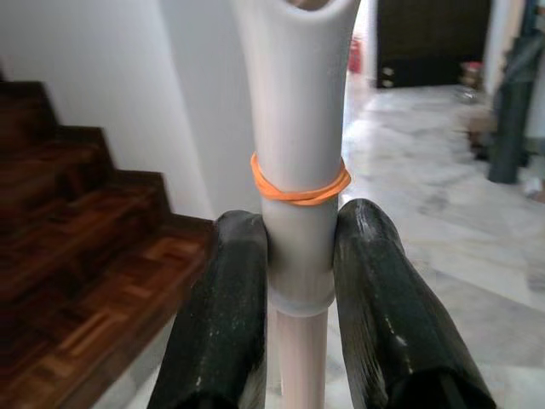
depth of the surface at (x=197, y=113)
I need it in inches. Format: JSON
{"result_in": 40.0}
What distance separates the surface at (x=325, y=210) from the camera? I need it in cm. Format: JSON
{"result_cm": 8.4}
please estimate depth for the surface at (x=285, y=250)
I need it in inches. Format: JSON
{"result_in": 3.6}
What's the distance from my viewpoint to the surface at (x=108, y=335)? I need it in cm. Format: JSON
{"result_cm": 84.8}
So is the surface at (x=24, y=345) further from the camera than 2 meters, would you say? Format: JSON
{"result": false}
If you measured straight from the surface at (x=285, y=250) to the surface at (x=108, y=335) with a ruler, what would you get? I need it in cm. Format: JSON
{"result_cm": 91.8}
